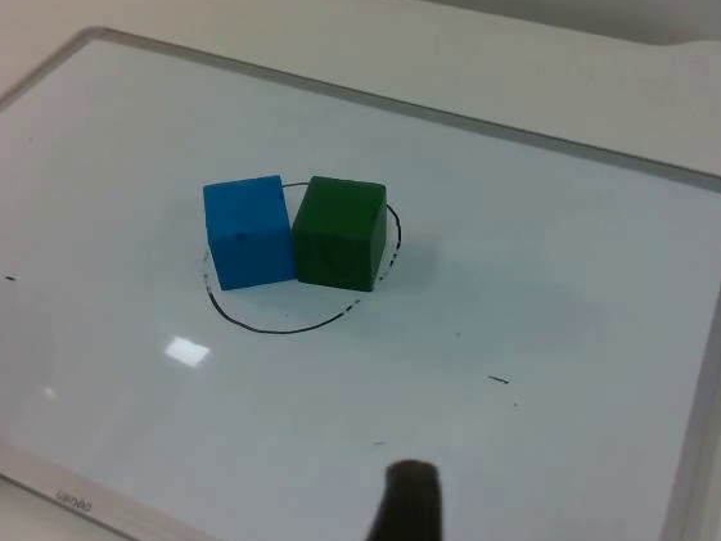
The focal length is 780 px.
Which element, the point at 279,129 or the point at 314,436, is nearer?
the point at 314,436

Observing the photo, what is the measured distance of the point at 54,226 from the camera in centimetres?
54.8

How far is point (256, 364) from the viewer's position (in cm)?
46.2

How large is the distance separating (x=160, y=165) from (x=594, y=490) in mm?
382

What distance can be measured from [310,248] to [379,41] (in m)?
0.30

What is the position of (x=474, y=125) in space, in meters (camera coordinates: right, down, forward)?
(0.089, -0.112, 0.613)

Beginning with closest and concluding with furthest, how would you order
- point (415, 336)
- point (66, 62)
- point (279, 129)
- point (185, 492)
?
1. point (185, 492)
2. point (415, 336)
3. point (279, 129)
4. point (66, 62)

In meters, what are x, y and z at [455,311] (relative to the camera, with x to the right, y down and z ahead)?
(0.059, 0.026, 0.485)

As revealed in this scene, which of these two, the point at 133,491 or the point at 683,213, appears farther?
the point at 683,213

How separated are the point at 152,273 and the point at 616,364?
0.970 feet

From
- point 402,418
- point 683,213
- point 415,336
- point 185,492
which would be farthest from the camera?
point 683,213

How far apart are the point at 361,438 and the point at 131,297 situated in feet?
0.60

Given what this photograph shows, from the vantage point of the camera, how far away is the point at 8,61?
699 mm

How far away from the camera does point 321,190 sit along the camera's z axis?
488mm

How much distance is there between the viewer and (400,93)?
652mm

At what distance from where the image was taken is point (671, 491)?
0.40 metres

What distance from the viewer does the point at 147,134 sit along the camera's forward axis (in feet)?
2.02

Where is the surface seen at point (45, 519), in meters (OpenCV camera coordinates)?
(-0.162, 0.129, 0.402)

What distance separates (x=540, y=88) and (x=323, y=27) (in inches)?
8.17

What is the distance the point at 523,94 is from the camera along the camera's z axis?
64.6cm

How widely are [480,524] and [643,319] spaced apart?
0.566 ft

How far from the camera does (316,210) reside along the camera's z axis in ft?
1.56

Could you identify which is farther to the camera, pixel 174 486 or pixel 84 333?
pixel 84 333
